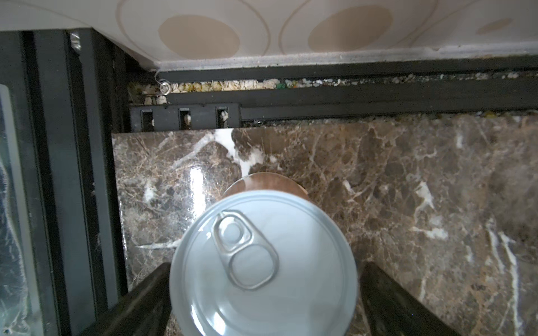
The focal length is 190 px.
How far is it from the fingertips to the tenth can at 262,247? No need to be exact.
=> 3 centimeters
